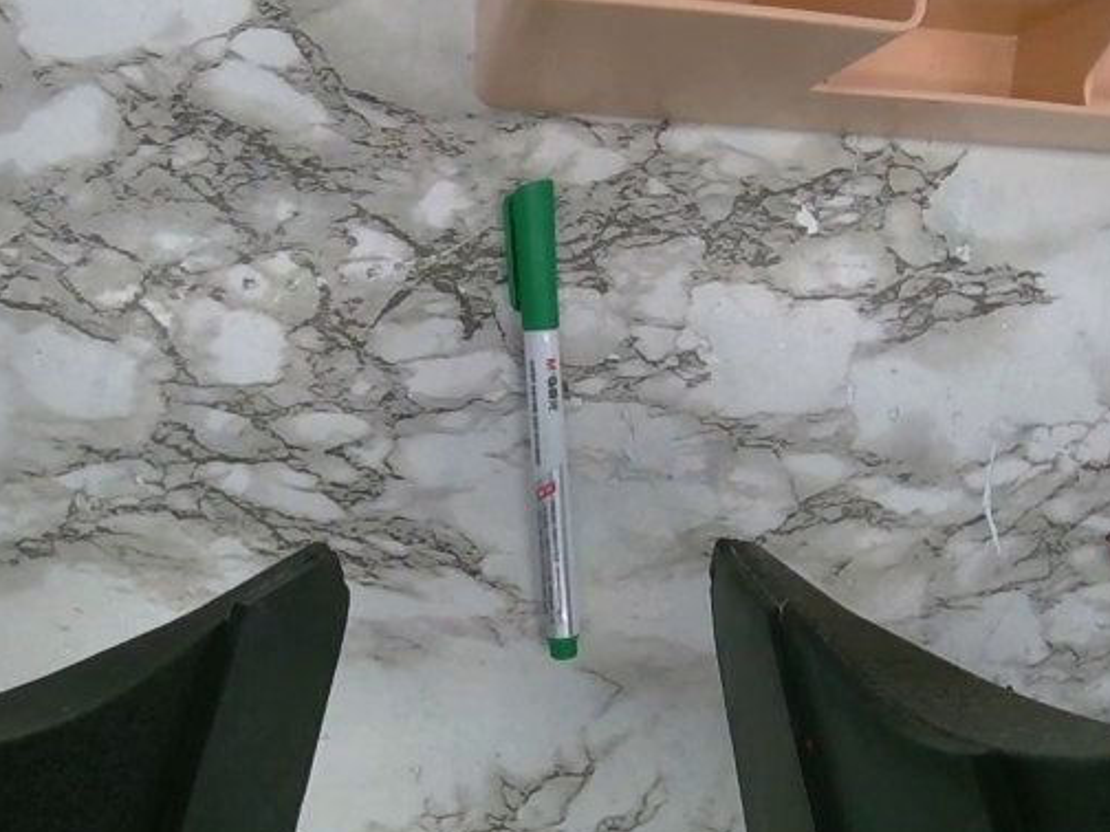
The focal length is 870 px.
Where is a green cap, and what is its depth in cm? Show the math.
Pixel: (531, 265)
Opposite edges: (528, 186), (535, 329)
Apparent size = √((535 - 528)² + (329 - 186)²) = 143 px
Physical size ≈ 4.0 cm
Depth = focal length × physical size / apparent size = 870 × 4.0 / 143 = 24.3 cm
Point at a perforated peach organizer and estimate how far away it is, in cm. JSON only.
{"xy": [1104, 31], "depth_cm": 22.5}
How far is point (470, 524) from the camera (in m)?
0.261
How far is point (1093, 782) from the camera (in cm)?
4.4
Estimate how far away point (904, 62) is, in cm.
25.3
